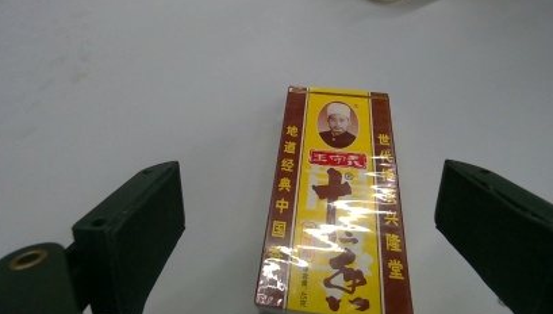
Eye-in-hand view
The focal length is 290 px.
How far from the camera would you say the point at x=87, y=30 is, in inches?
About 10.0 in.
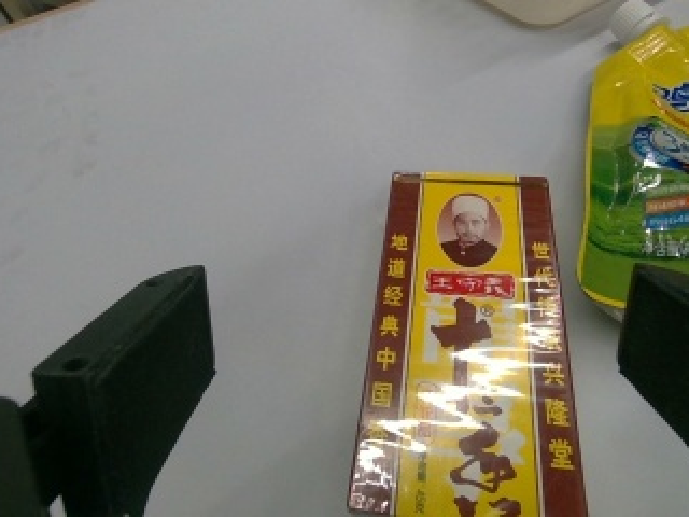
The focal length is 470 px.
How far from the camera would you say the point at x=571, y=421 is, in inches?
About 4.8 in.
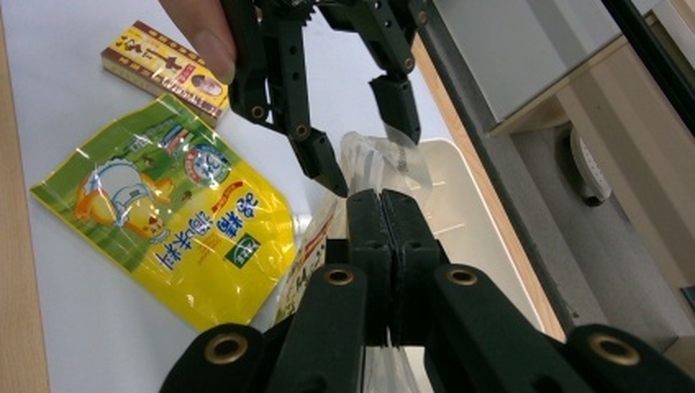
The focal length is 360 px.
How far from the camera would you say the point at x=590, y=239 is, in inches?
About 62.9 in.
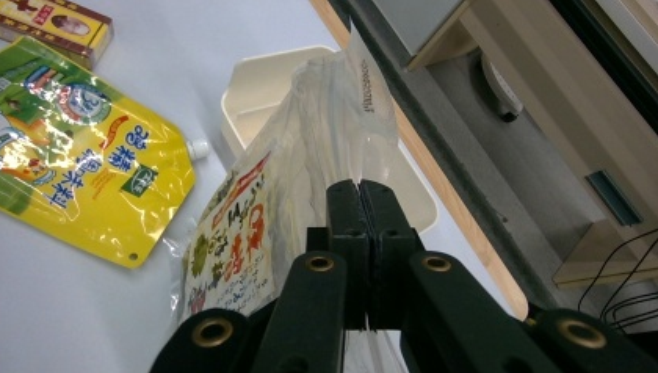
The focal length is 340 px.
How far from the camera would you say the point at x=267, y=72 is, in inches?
About 14.2 in.
